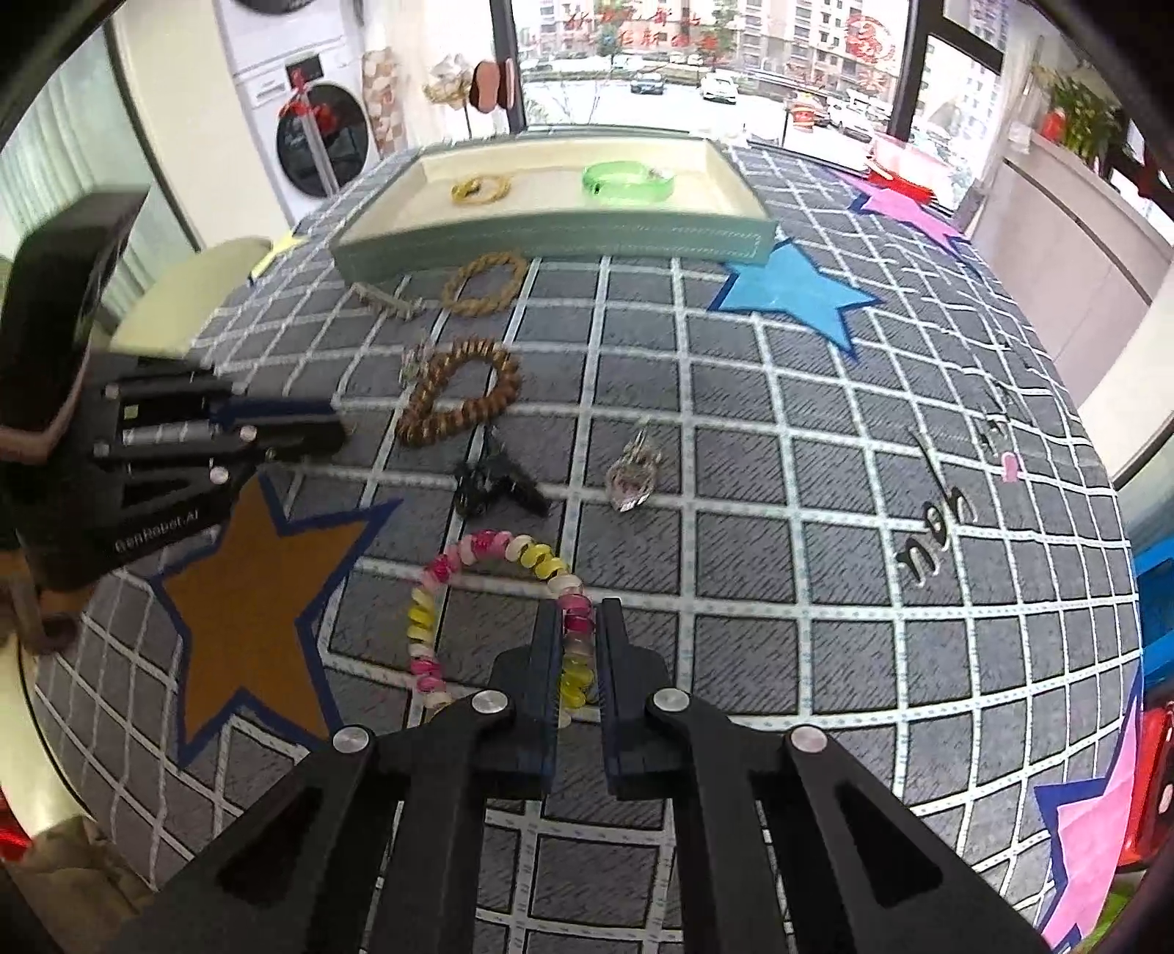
Would the silver pendant make it through a 1.4 inches-wide passage?
[A] No [B] Yes
B

What's the camera's distance to the silver pendant?
[A] 6.7 inches [B] 3.8 inches
A

How long would a straight line from the checked mat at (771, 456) to the black clip at (492, 481) be?
[A] 4.4 inches [B] 43.9 inches [C] 9.4 inches [D] 20.4 inches
A

